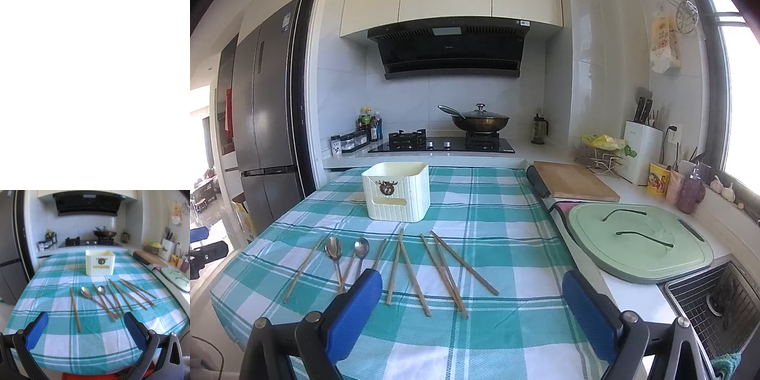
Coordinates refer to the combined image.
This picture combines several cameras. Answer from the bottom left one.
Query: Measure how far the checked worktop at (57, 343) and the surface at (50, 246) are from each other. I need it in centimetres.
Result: Around 109.0 centimetres.
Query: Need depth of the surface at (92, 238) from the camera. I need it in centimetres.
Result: Around 132.4 centimetres.
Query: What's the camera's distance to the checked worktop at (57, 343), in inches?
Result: Around 8.3 inches.
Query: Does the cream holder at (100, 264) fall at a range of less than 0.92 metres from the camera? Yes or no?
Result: Yes.
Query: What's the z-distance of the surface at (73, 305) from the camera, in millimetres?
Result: Around 345 millimetres.
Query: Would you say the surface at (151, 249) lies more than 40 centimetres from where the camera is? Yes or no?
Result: Yes.
